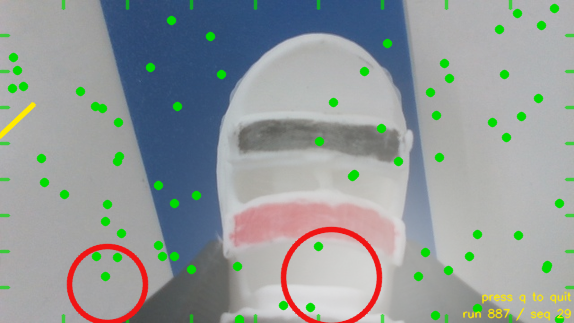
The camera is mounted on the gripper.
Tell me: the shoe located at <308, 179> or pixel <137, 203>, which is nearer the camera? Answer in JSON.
{"estimate": "shoe located at <308, 179>"}
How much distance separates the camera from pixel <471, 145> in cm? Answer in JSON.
{"estimate_cm": 15.3}
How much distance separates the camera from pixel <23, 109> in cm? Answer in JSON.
{"estimate_cm": 15.1}
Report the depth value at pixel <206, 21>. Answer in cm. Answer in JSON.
{"estimate_cm": 14.4}
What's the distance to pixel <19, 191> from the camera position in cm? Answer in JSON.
{"estimate_cm": 15.7}
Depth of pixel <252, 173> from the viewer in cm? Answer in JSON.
{"estimate_cm": 10.4}
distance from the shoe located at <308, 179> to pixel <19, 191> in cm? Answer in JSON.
{"estimate_cm": 12.2}
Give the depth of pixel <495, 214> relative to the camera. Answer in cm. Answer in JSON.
{"estimate_cm": 15.8}
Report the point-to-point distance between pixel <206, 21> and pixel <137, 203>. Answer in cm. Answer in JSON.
{"estimate_cm": 7.3}
